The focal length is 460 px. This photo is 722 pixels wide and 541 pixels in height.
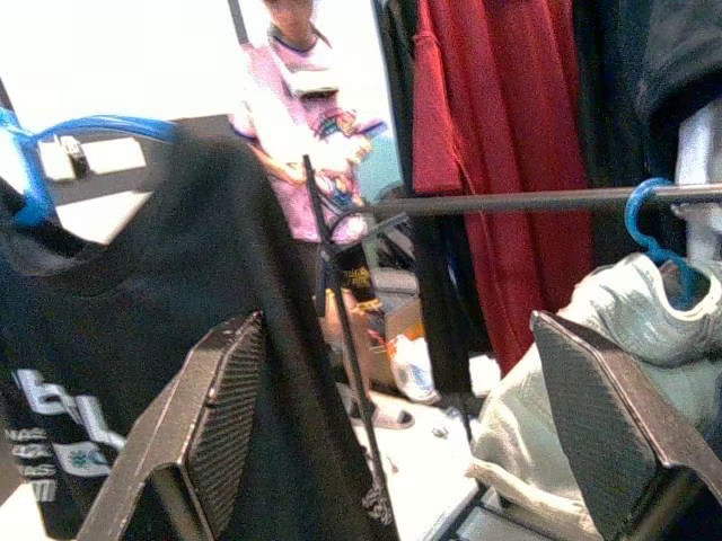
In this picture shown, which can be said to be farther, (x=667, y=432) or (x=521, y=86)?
(x=521, y=86)

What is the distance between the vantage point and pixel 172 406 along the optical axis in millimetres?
78

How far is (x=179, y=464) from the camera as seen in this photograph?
0.067 m

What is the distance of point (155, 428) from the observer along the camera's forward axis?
0.245ft

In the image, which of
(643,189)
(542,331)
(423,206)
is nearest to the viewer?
(542,331)

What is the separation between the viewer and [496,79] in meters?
0.694

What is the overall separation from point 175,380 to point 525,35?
2.478 ft

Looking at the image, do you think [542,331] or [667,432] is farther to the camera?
[542,331]

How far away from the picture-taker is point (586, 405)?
3.42 inches

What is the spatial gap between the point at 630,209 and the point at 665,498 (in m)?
0.406

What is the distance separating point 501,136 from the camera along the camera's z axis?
2.319 ft

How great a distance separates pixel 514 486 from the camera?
1.343 ft

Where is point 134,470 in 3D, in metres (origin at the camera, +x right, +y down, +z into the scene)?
(-0.035, 0.032, 0.070)

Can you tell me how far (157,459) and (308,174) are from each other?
707 mm

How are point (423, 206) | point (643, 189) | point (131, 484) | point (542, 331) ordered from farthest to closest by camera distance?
1. point (423, 206)
2. point (643, 189)
3. point (542, 331)
4. point (131, 484)

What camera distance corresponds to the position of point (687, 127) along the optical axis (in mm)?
453

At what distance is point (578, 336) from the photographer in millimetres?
94

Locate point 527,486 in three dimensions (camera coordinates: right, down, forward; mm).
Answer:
(149, 203, 410)

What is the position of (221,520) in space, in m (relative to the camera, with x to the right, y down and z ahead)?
(-0.023, 0.043, 0.075)

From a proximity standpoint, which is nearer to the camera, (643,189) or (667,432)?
(667,432)

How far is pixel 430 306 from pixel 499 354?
14.3 cm

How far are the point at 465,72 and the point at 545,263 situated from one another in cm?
32.8

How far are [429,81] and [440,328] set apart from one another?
1.350 feet
